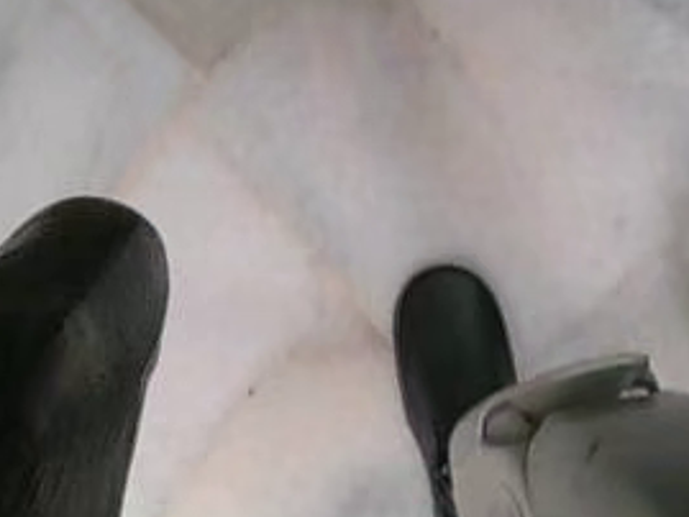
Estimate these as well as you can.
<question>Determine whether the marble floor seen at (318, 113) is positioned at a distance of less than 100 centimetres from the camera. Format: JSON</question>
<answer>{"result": true}</answer>
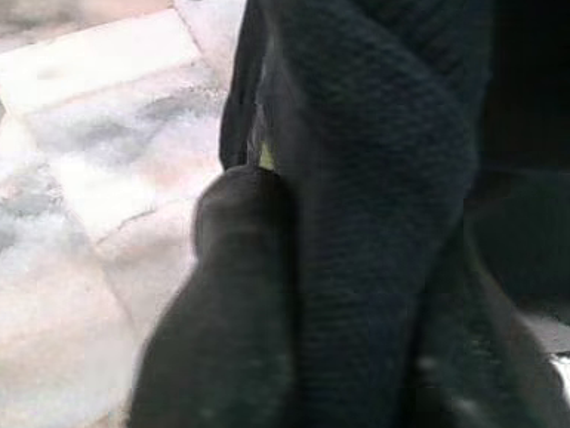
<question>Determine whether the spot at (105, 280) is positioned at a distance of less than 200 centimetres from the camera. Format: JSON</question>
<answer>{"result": true}</answer>
